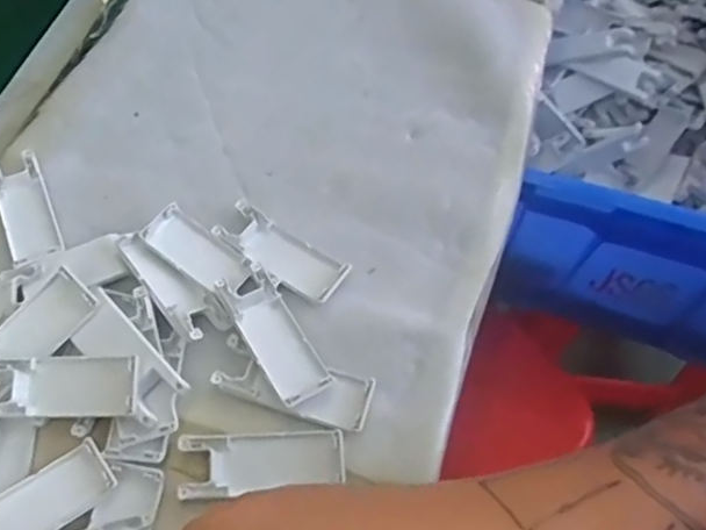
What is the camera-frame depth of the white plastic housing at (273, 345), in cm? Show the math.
Opposite edges: (222, 284), (295, 405)
Actual size parallel to the image plane ~ 9.7 cm
Size in the image = sqrt((295 - 222)**2 + (405 - 284)**2) = 141 px
Focal length ~ 690 px
Depth = focal length * actual size / size in the image = 690 * 9.7 / 141 = 47.5 cm
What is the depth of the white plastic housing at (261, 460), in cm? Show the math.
Opposite edges: (179, 487), (345, 480)
Actual size parallel to the image plane ~ 10.6 cm
Size in the image = sqrt((345 - 179)**2 + (487 - 480)**2) = 166 px
Depth = focal length * actual size / size in the image = 690 * 10.6 / 166 = 44.1 cm
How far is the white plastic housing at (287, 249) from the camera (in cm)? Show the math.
Opposite edges: (216, 226), (329, 297)
Actual size parallel to the image plane ~ 10.1 cm
Size in the image = sqrt((329 - 216)**2 + (297 - 226)**2) = 133 px
Depth = focal length * actual size / size in the image = 690 * 10.1 / 133 = 52.4 cm
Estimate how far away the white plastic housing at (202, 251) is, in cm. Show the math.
Opposite edges: (153, 219), (239, 288)
Actual size parallel to the image plane ~ 8.2 cm
Size in the image = sqrt((239 - 153)**2 + (288 - 219)**2) = 110 px
Depth = focal length * actual size / size in the image = 690 * 8.2 / 110 = 51.4 cm
